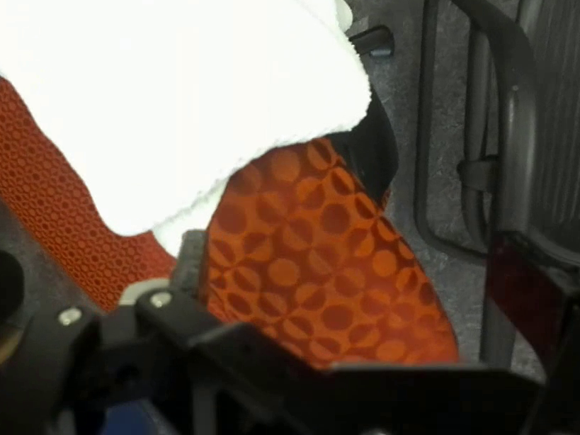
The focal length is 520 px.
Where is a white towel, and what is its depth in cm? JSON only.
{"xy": [157, 32], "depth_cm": 21.3}
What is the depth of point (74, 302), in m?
1.50
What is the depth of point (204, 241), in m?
0.15
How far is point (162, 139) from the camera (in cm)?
20.6
